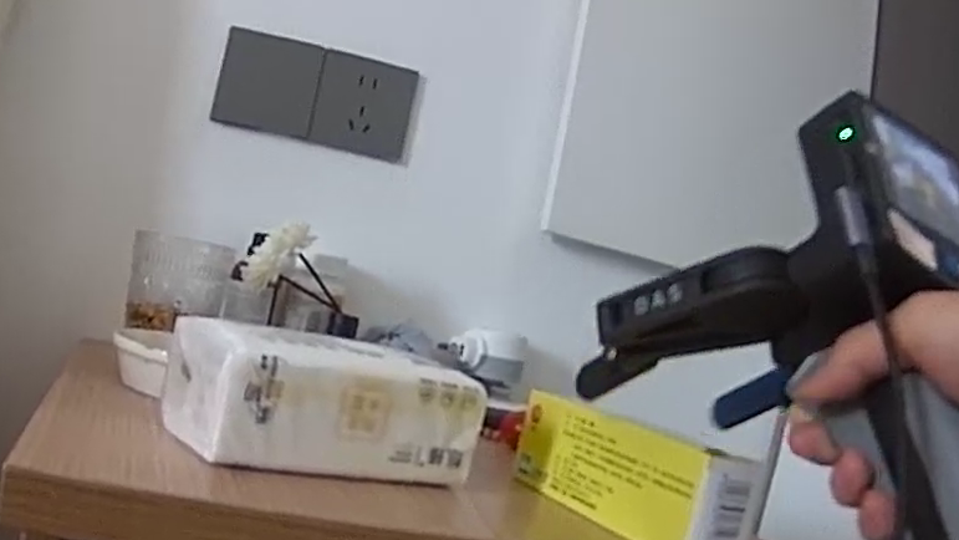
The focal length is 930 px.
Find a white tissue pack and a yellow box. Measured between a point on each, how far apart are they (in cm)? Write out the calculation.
White tissue pack: at (261, 398), depth ≈ 39.5 cm
Yellow box: at (683, 500), depth ≈ 38.6 cm
Offset in the image plane ≈ 19.0 cm
Depth offset = 39.5 - 38.6 = 0.9 cm
Straight-line distance = sqrt(offset in the image plane^2 + depth offset^2) = sqrt(19.0^2 + 0.9^2) = 19.0 cm
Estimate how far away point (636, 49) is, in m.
0.800
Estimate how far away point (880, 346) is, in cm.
28.8
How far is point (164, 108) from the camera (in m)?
0.742
